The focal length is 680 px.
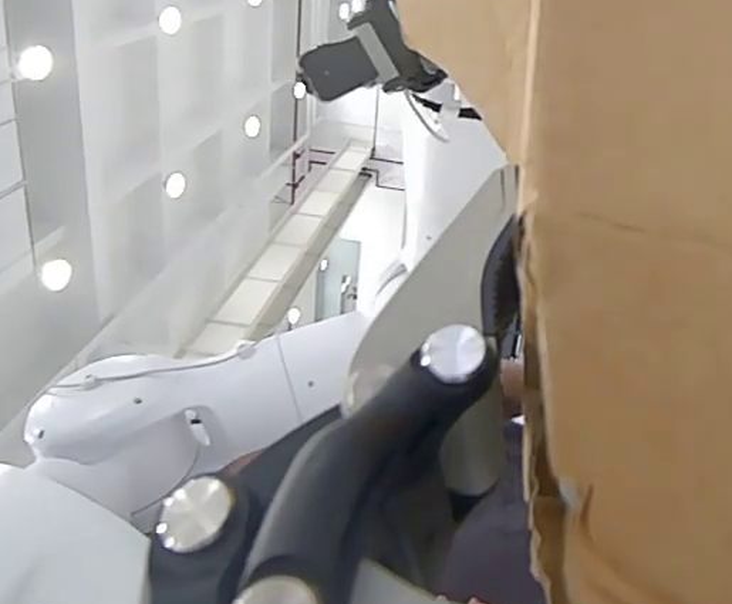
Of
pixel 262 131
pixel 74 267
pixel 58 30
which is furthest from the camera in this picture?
pixel 262 131

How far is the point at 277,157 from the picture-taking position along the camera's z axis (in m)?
7.421

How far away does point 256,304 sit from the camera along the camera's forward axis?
6.830 meters

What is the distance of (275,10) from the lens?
7.064 m

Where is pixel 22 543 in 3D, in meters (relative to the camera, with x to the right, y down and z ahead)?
(-0.187, 0.131, 0.461)

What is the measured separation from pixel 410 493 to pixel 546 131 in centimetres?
4.6

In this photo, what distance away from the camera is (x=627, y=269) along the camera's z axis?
0.072 m

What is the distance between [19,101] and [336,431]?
5.811 meters

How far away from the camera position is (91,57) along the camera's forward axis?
5.384 m

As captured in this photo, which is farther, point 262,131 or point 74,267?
point 262,131

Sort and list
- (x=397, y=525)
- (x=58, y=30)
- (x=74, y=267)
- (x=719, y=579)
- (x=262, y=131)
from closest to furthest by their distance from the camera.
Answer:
(x=719, y=579)
(x=397, y=525)
(x=58, y=30)
(x=74, y=267)
(x=262, y=131)

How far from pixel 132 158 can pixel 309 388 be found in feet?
19.154

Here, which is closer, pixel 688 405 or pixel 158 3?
pixel 688 405

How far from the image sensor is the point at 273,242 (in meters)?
7.238

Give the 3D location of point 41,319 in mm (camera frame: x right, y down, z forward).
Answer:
(-2224, 78, 5553)

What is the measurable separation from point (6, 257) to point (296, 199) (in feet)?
9.248

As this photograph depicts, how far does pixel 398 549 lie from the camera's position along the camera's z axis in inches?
3.18

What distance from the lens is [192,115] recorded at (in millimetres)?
6491

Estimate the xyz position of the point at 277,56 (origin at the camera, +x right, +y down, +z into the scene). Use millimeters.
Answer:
(-975, -2547, 7241)

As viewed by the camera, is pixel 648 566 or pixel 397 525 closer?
pixel 648 566

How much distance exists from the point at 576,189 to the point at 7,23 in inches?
221.94

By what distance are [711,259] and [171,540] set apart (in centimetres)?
6.6

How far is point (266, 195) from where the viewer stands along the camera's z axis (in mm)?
7329
